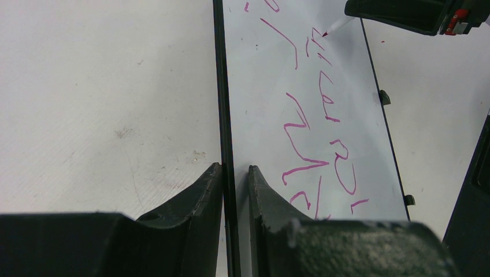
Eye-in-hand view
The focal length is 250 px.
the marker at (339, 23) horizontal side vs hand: right
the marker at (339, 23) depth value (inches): 11.4
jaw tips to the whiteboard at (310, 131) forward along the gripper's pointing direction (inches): 2.2
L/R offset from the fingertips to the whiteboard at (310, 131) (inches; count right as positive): 2.3
